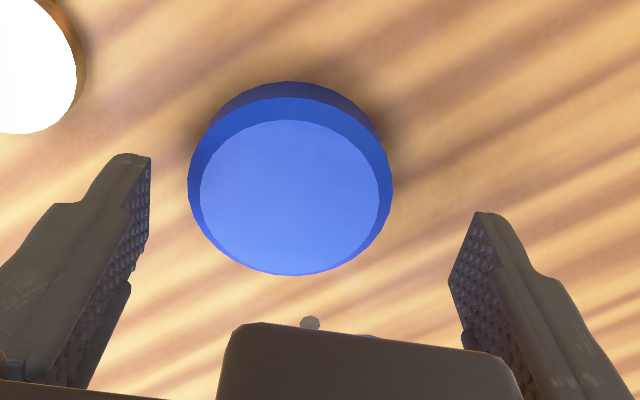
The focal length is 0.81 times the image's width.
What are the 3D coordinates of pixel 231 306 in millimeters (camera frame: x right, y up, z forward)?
(-36, -43, 211)

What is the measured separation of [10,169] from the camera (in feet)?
0.587

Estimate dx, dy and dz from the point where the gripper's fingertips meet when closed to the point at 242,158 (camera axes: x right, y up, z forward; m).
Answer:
(-0.020, 0.019, -0.003)

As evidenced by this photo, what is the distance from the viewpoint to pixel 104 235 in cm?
11.3

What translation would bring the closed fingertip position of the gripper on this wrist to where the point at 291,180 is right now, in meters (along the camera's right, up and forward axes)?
(-0.006, 0.013, 0.001)

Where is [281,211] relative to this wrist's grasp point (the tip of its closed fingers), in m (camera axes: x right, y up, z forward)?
(-0.009, 0.003, 0.007)

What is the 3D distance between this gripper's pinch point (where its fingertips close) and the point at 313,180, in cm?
1.3

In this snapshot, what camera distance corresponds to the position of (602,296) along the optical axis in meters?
0.210

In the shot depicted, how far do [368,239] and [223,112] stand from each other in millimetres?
62

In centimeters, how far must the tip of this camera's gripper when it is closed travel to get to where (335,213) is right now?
1.1

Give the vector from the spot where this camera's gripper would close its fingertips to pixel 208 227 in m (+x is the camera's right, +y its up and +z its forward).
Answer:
(-0.033, -0.002, 0.010)

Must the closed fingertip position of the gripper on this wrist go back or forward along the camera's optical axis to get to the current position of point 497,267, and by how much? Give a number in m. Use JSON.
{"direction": "back", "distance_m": 0.025}

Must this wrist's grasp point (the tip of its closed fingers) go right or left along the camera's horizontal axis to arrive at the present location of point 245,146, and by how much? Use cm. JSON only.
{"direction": "left", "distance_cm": 1.9}

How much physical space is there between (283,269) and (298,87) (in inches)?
2.39

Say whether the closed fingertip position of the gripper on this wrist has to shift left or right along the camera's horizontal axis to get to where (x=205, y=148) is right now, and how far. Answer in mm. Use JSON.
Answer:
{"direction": "left", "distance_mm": 31}

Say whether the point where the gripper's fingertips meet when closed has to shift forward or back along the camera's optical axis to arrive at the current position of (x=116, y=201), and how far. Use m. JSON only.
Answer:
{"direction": "back", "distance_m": 0.034}

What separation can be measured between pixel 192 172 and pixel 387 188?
61mm

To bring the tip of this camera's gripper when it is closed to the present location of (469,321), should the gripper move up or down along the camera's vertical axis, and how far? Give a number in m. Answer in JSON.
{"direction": "down", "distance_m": 0.027}

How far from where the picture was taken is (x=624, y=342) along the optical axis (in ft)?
0.731

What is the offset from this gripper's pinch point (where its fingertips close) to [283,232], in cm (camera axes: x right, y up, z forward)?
(-0.9, -0.3, 1.1)
